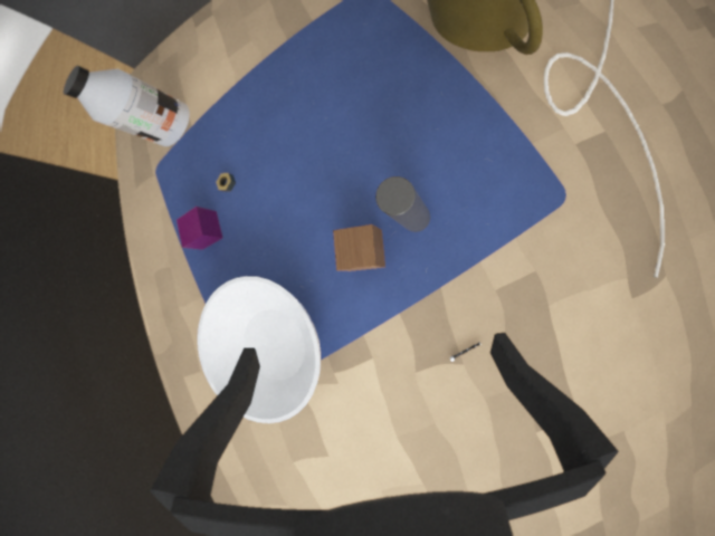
Input: From the fingertips, how far forward (along the gripper axis) is the bowl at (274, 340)?
Output: 11.7 centimeters
Input: How far must you still advance to be level with the block at (199, 228)?
Output: 16.4 centimeters
Input: What's the approach-axis offset to the bottle from the fingertips?
Output: 20.4 centimeters
Input: What two moves in the plane normal to the approach direction would put the TCP in line with the nut?
Output: left: 12.8 centimeters / up: 2.7 centimeters
